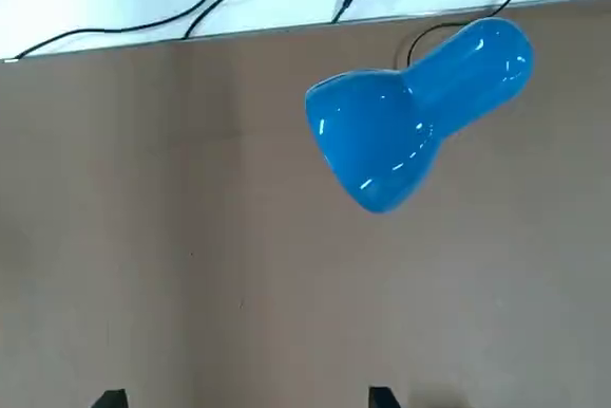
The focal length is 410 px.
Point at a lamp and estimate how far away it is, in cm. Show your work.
Pixel: (380, 123)
Edges: (325, 158), (528, 76)
Size in pixels = √((528 - 325)² + (158 - 76)²) = 219 px
Real size ≈ 13.0 cm
Depth = focal length × real size / size in pixels = 410 × 13.0 / 219 = 24.3 cm
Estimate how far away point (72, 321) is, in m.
0.57
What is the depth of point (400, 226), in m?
0.57
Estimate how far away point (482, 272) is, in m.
0.57
